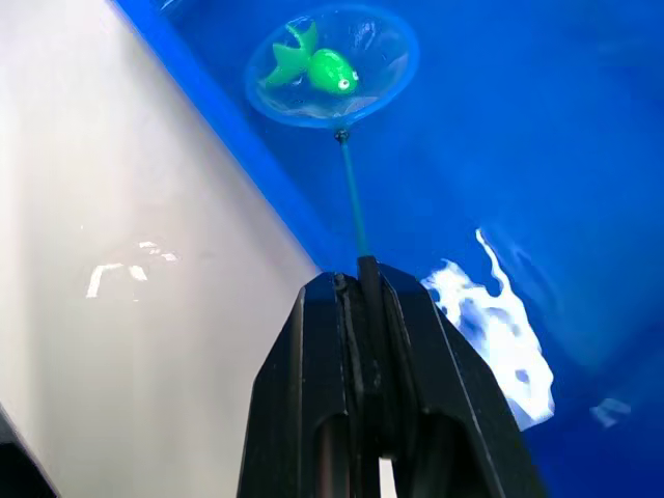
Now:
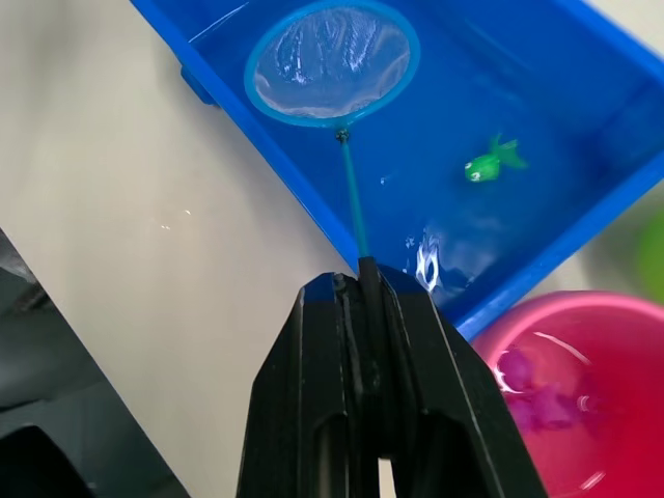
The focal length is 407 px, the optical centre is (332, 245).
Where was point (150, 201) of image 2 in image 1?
[25, 246]
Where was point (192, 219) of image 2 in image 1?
[76, 279]
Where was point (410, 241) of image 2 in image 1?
hidden
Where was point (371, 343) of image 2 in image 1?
on the gripper
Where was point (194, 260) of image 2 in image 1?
[74, 342]
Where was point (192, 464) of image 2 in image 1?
out of view
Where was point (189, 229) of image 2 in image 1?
[71, 294]
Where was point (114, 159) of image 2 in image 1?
out of view
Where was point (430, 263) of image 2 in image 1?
hidden
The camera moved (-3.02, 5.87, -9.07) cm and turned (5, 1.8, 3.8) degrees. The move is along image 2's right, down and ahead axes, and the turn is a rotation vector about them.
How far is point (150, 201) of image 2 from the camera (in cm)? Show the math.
Same point in image 1: (25, 246)
Lens distortion: small
Without the rotation = (25, 246) rotated by (-5, -1.8, -3.8) degrees = (4, 304)
Shift in x = 4 − 150 = -146 px
Pixels from centre = 4 − 332 = -328 px
Depth = (focal length × move right − pixels from centre × move ahead) ÷ shift = (407 × (-3.02) − (-328) × (-9.07)) ÷ (-146) = (-1229.14 − 2974.96) ÷ (-146) = -4204.1 ÷ (-146) = 28.8 cm
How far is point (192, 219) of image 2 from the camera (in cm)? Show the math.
Same point in image 1: (76, 279)
Lens distortion: small
Without the rotation = (76, 279) rotated by (-5, -1.8, -3.8) degrees = (58, 334)
Shift in x = 58 − 192 = -134 px
Pixels from centre = 58 − 332 = -274 px
Depth = (focal length × move right − pixels from centre × move ahead) ÷ shift = (407 × (-3.02) − (-274) × (-9.07)) ÷ (-134) = (-1229.14 − 2485.18) ÷ (-134) = -3714.32 ÷ (-134) = 27.7 cm
